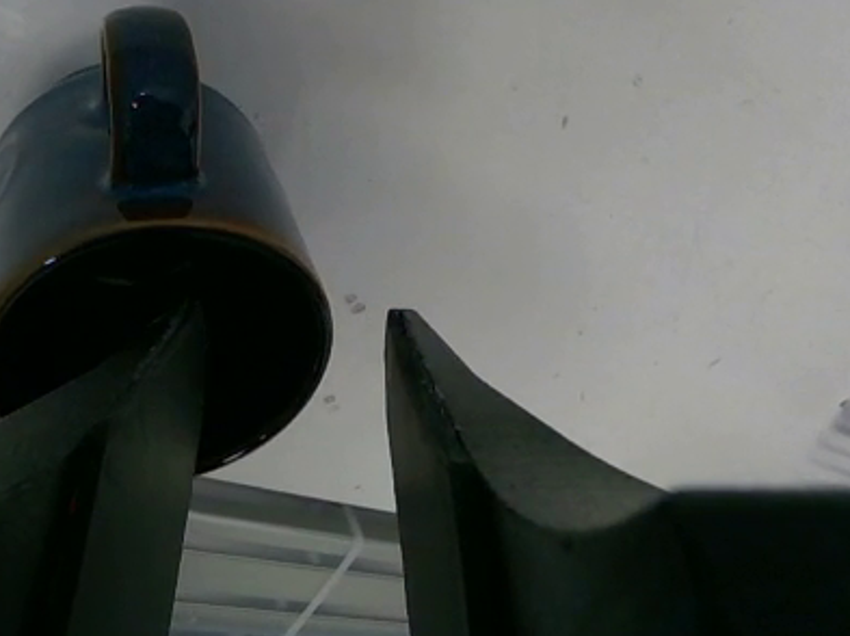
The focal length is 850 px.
Right or left: which way to slide the gripper toward the dark green mug?
Hmm, left.

Does the TCP fall short of the dark green mug after 2 centimetres along its heading?
No

